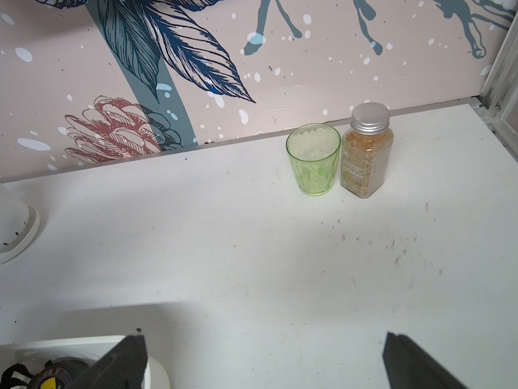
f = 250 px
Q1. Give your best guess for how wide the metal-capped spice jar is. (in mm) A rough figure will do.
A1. Around 60 millimetres

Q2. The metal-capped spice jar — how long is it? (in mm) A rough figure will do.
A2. Around 116 millimetres

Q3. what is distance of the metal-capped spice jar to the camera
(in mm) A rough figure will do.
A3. Around 302 millimetres

